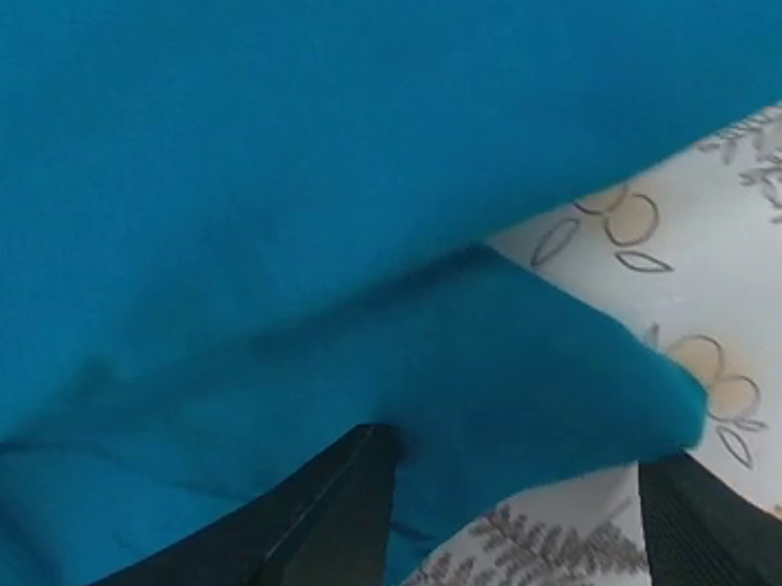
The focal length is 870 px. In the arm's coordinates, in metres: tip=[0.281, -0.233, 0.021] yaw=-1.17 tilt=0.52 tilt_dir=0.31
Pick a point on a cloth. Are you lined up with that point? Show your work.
Cloth: pixel (188, 76)
Going straight down, the gripper lands at: (509, 446)
Gap right in the picture ~ -0.046 m
Gap up in the picture ~ 0.061 m
Picture right, in the arm's axes = (cos(yaw), sin(yaw)) = (cos(-1.17), sin(-1.17)) = (0.390, -0.921)
Picture up, in the arm's axes = (-sin(yaw), cos(yaw)) = (0.921, 0.390)
Move = gap right * picture right + gap up * picture up = -0.046 * (0.390, -0.921) + 0.061 * (0.921, 0.390) = (0.038, 0.066) m
New position = tip + move = (0.281, -0.233) + (0.038, 0.066) = (0.319, -0.167) m
Distance to move = sqrt(0.038**2 + 0.066**2) = 0.076 m
Lined up (within 0.02 m)? 0.076 >= 0.02, so no
